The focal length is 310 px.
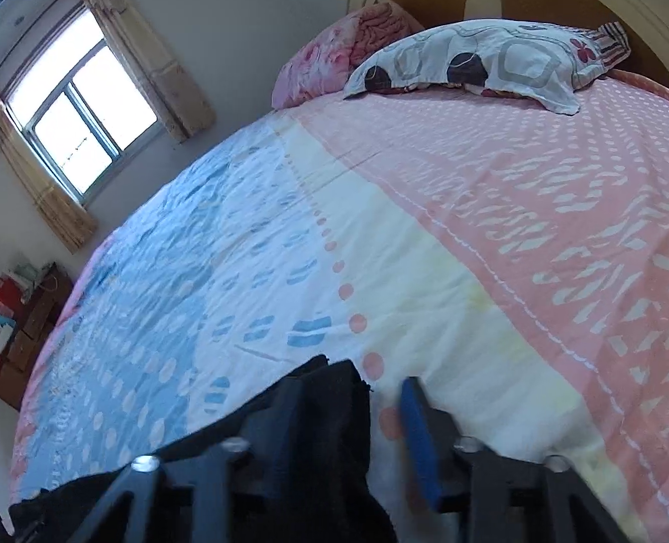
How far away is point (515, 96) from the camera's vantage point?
0.341 m

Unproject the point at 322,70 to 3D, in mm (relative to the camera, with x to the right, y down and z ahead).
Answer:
(-49, -688, 891)

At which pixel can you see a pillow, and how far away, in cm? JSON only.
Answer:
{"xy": [486, 61], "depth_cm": 35.9}

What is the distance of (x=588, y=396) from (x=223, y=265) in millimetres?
393

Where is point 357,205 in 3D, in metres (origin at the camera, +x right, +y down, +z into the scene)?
(0.022, -0.066, 0.303)

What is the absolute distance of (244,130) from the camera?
120.3cm

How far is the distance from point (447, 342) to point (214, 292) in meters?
0.288

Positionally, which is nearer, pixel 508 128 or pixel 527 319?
pixel 527 319

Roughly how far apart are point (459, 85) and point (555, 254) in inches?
18.08

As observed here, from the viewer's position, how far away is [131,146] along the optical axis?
6.130 ft

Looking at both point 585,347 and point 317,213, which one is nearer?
point 585,347

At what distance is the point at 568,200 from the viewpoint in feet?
0.496

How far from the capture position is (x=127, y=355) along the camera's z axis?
1.217ft

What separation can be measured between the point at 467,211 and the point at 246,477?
197 mm

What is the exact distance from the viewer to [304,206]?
38.7 centimetres

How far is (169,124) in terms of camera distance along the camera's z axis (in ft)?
5.740

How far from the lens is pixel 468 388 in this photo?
106 millimetres

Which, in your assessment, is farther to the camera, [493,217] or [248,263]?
[248,263]
